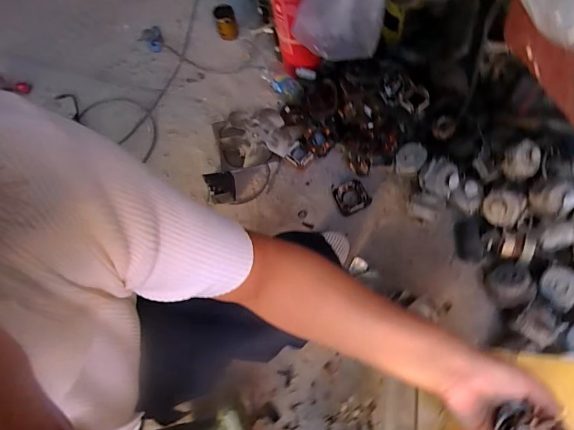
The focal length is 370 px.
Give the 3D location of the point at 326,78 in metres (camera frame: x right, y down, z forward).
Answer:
(0.117, -0.396, 1.065)

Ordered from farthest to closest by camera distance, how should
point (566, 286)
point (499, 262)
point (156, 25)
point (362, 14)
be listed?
1. point (156, 25)
2. point (499, 262)
3. point (566, 286)
4. point (362, 14)

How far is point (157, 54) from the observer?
1223mm

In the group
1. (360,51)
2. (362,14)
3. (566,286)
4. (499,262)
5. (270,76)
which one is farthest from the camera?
(270,76)

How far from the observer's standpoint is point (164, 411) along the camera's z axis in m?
0.540

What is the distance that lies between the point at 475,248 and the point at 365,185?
0.321 meters

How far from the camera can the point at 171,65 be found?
3.962ft

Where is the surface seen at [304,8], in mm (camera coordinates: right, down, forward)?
(28, -317, 565)

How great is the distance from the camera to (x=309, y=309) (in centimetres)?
35.4

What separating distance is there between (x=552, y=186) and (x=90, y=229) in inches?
34.95

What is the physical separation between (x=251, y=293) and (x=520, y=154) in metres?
0.753

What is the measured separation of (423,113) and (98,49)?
108.6 cm

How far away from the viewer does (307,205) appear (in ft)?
3.235

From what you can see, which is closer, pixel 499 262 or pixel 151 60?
pixel 499 262

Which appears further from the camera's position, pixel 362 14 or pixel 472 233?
pixel 472 233

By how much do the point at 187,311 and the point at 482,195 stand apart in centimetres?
78.5

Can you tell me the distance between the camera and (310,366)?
2.743 feet

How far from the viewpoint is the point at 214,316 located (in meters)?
0.427

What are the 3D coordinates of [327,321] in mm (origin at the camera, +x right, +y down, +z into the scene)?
(40, 103, 351)

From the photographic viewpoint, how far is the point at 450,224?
2.974 feet

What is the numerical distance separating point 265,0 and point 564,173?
3.110ft

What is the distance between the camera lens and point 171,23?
1.265 meters
